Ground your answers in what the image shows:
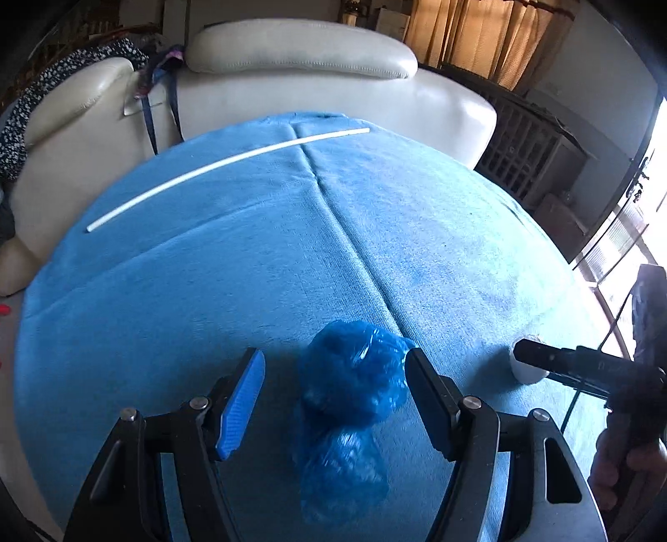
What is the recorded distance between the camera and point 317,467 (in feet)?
0.37

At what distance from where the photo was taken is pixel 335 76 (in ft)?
1.40

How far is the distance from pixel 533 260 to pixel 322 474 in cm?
42.1

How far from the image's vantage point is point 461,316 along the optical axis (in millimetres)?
234

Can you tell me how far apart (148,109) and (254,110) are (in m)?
0.25

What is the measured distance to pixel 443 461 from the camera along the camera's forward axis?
0.15 m

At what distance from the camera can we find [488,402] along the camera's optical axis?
181 millimetres

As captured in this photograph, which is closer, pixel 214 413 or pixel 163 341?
pixel 214 413

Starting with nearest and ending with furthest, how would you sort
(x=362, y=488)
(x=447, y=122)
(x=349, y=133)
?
(x=362, y=488) → (x=349, y=133) → (x=447, y=122)

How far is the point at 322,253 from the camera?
0.25 m

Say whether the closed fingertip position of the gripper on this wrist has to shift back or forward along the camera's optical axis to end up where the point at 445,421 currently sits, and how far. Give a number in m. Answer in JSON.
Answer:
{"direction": "back", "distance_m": 0.064}

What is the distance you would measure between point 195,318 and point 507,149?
2.15 meters

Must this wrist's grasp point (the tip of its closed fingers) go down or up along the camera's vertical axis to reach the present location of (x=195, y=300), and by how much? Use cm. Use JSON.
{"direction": "up", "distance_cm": 2.2}

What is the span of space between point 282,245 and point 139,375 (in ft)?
0.59

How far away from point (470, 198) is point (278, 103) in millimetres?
445

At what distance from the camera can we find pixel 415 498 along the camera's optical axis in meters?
0.13

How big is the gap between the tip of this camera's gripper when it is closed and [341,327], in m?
0.02

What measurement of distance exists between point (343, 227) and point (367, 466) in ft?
0.76

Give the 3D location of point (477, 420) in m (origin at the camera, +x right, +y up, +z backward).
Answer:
(0.045, -0.041, -0.062)

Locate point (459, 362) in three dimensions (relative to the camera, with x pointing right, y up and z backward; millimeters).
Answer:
(113, -69, -202)

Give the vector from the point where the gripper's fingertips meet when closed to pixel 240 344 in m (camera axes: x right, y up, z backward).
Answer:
(-0.070, -0.010, -0.054)

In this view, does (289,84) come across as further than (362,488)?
Yes

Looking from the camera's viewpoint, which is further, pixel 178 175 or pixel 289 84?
pixel 289 84

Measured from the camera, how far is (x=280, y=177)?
0.32 meters

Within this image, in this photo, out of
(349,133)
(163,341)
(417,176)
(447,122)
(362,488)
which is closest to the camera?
(362,488)

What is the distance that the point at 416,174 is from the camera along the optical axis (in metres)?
0.40

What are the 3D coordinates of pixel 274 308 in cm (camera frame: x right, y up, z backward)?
(-4.8, -1.9, -20.8)
